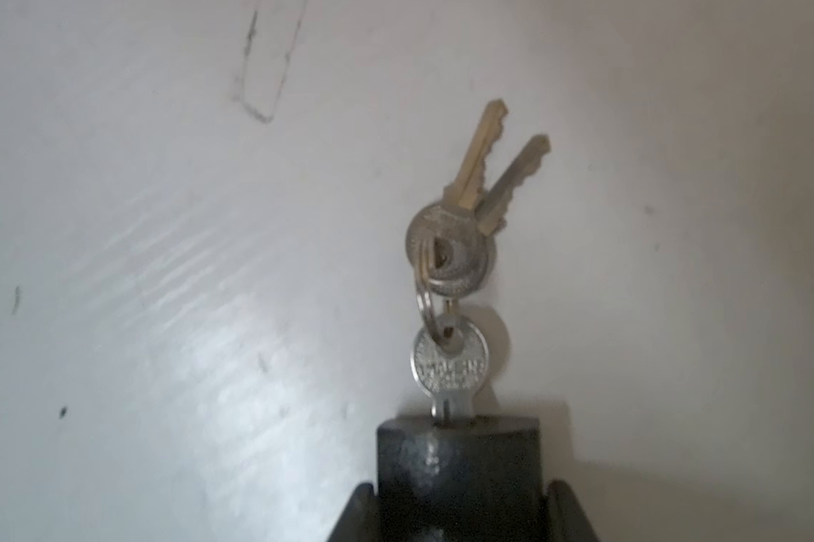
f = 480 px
Question: which way in the cam pic up or down so the jaws face the small silver key at column 449, row 373
Answer in a sentence.
Answer: In the wrist camera frame, the gripper points at the small silver key at column 449, row 373 by going up.

